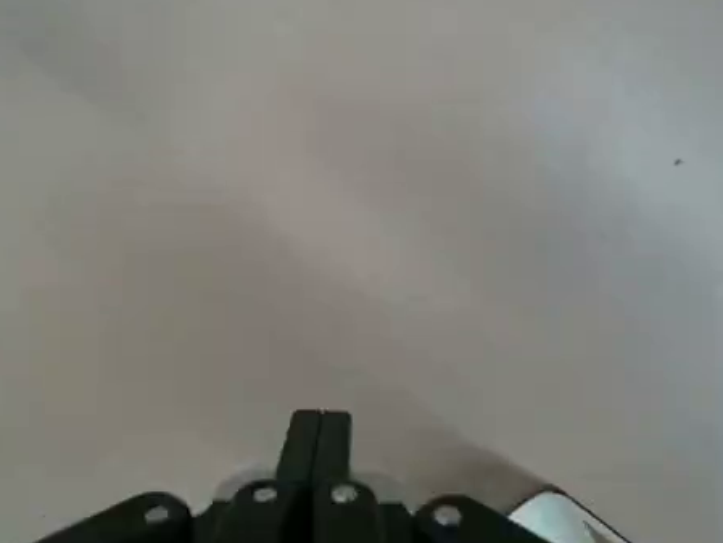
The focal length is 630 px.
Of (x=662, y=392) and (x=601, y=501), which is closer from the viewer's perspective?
(x=662, y=392)

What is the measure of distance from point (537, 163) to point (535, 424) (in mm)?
166

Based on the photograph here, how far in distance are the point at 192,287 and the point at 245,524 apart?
0.252 metres

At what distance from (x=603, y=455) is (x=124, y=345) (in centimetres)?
29.9

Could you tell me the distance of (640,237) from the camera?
33.0 centimetres

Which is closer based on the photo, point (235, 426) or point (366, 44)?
point (366, 44)

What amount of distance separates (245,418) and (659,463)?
26.2cm

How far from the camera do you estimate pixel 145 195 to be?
316 millimetres

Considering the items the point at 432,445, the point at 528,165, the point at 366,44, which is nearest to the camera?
the point at 366,44

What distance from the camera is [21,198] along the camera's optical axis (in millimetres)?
316

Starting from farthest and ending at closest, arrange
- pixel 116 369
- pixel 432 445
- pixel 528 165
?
1. pixel 432 445
2. pixel 116 369
3. pixel 528 165

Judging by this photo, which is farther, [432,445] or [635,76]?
[432,445]

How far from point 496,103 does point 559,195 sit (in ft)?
0.195

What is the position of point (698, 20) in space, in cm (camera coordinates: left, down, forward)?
(-15.4, -11.5, 28.0)

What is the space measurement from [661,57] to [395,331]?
7.58 inches

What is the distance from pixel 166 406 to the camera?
0.378 m

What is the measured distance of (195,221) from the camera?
32.3cm

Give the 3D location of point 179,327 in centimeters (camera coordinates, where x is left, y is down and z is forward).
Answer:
(10.2, 3.1, 35.2)

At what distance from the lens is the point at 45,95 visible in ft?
0.960

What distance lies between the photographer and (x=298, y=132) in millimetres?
303

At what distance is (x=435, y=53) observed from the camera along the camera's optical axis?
0.286 metres

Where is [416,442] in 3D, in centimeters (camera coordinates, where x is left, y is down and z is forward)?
(-3.4, 10.5, 39.1)

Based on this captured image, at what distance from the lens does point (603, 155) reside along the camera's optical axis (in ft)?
1.014
